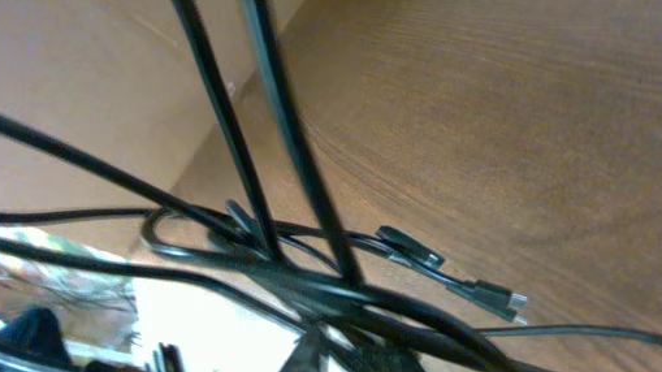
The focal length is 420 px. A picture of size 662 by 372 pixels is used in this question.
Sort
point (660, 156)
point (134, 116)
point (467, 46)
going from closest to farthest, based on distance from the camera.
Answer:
point (660, 156), point (467, 46), point (134, 116)

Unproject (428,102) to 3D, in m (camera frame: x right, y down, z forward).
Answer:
(0.102, -0.087, 0.434)

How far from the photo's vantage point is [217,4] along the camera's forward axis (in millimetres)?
762

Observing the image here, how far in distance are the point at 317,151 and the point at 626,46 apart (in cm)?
34.1

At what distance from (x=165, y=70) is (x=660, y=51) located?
72.0cm

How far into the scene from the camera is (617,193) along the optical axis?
0.859 ft

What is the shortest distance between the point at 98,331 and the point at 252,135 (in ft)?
7.495

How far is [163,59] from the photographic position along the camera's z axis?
0.757m

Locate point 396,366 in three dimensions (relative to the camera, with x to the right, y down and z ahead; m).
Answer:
(0.011, 0.031, 0.070)

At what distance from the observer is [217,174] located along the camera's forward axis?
0.717 meters

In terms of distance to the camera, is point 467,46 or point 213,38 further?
point 213,38

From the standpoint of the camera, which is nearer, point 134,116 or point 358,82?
point 358,82

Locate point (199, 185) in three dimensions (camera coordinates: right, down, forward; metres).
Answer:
(-0.229, -0.001, 0.755)

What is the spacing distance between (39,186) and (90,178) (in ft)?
0.248

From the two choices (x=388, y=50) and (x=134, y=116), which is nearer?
(x=388, y=50)

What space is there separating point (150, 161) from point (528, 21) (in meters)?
0.682

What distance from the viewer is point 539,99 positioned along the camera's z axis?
0.338 m

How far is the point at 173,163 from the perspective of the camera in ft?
2.727

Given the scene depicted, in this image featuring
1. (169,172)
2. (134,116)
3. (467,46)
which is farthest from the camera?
(169,172)

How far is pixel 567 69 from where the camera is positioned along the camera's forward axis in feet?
1.089

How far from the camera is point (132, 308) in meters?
2.544

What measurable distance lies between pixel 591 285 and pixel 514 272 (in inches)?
1.96

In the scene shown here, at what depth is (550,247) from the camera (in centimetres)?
27.7
